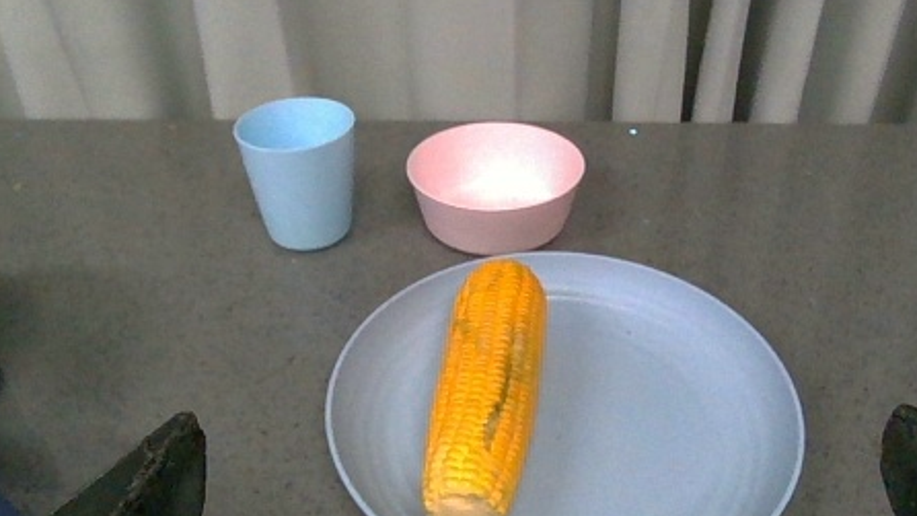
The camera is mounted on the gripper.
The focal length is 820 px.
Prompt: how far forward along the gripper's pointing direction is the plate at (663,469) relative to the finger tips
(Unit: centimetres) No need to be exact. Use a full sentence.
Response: The axial distance from the jaws to the plate at (663,469) is 21 cm.

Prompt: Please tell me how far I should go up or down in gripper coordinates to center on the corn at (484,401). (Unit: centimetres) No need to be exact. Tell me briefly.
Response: It's 17 cm down in the gripper's frame.

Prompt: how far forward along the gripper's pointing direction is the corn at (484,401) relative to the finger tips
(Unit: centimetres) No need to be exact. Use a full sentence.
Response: The axial distance from the jaws to the corn at (484,401) is 20 cm.

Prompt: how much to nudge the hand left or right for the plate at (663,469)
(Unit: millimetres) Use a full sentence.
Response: With respect to the gripper tips, the lateral displacement of the plate at (663,469) is 81 mm to the right.

